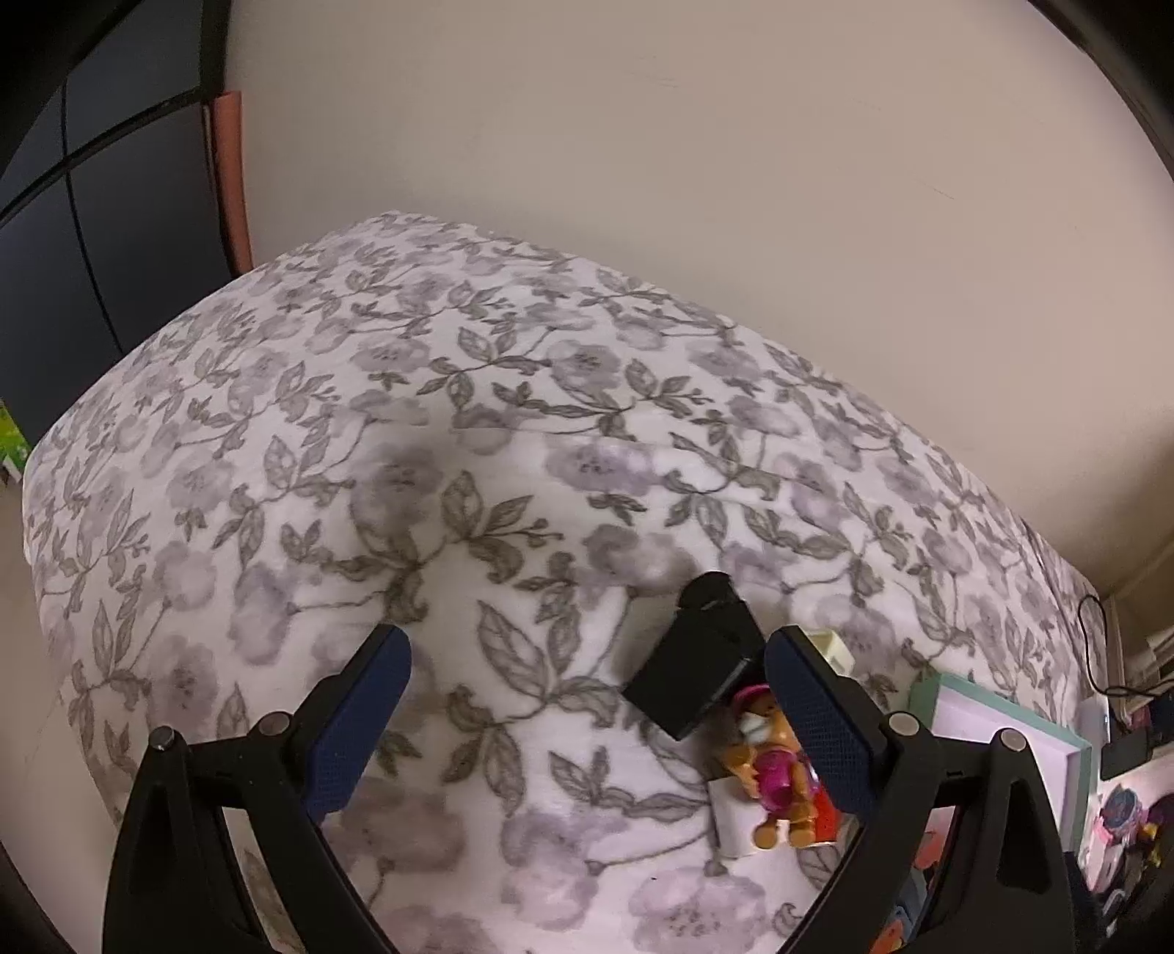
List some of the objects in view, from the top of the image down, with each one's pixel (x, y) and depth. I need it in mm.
- pale yellow block: [828, 643], 190 mm
- toy bear figurine: [769, 762], 147 mm

